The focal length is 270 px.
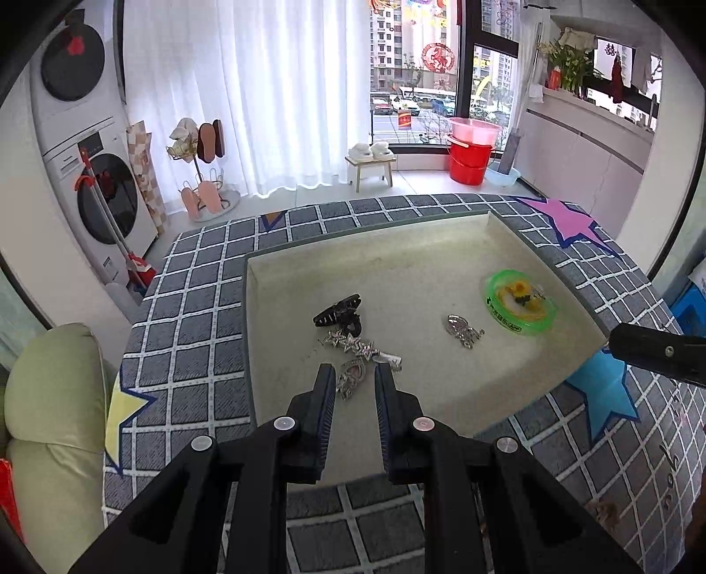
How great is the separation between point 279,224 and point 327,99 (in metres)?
1.465

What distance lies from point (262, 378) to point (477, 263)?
9.45 inches

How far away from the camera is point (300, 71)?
112.8cm

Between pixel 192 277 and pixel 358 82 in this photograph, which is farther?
pixel 358 82

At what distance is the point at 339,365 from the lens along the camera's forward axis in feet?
0.650

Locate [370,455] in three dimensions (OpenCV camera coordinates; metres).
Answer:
(0.009, 0.098, 0.154)

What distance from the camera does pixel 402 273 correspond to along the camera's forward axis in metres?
0.266

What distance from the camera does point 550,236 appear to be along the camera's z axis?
320 millimetres

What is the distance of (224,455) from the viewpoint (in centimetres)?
6.6

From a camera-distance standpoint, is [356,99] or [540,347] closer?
[540,347]

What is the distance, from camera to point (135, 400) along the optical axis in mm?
175

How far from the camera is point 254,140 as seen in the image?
4.584 feet

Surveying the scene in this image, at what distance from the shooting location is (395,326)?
222 millimetres

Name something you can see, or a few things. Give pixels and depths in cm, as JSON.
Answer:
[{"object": "green dish", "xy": [520, 302], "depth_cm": 23.1}, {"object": "cream tray", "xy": [441, 239], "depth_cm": 29.5}, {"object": "small silver brooch", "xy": [463, 329], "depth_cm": 21.1}]

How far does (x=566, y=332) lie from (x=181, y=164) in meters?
2.010

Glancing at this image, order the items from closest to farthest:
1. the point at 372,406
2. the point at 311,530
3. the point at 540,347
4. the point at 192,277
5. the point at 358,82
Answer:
the point at 311,530 → the point at 372,406 → the point at 540,347 → the point at 192,277 → the point at 358,82

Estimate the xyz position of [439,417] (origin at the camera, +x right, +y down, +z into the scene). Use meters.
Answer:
(0.057, 0.079, 0.168)

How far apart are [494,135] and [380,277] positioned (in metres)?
1.823
